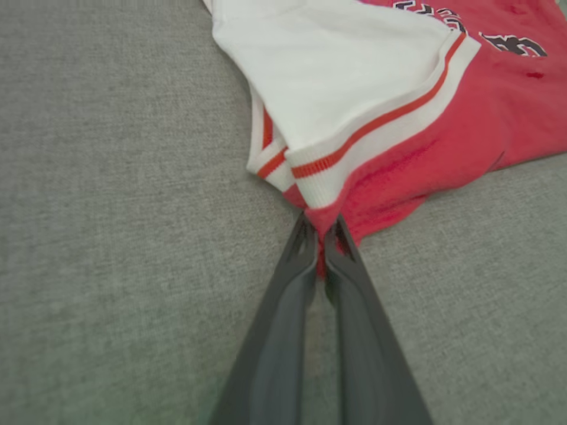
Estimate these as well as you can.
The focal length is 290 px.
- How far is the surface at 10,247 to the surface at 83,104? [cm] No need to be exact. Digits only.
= 6
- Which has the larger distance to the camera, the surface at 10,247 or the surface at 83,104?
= surface at 83,104
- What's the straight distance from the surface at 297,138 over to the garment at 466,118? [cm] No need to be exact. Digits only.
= 9
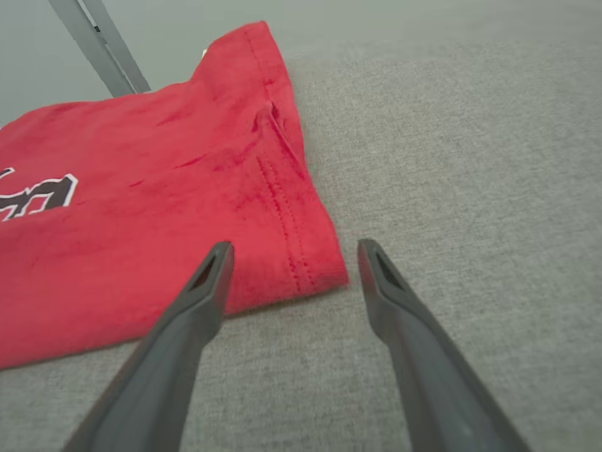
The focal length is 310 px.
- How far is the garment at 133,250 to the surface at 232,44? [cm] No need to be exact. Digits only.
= 17
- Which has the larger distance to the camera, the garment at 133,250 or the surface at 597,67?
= surface at 597,67
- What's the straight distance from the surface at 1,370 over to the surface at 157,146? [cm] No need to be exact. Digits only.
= 14
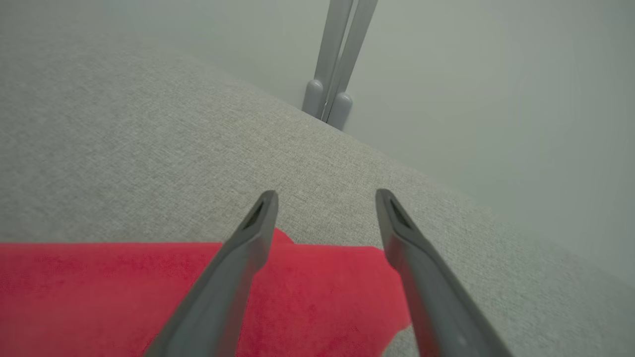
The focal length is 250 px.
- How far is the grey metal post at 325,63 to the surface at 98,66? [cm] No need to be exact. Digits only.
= 38
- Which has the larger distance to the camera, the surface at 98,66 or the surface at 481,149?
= surface at 481,149
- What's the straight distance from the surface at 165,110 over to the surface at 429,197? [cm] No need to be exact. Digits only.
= 26
